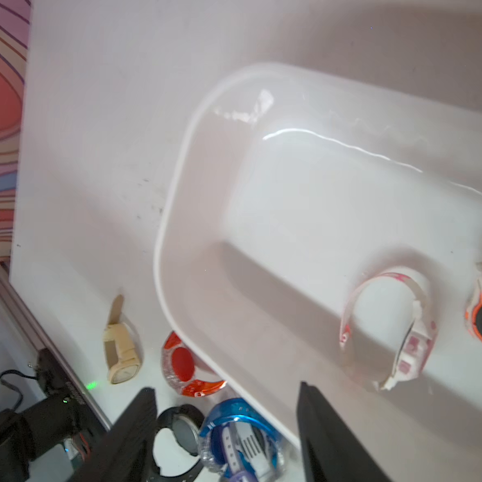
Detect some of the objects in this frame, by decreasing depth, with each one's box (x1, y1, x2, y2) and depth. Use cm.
- beige watch: [103, 295, 141, 384], 31.4 cm
- pink and white watch: [339, 267, 437, 391], 14.4 cm

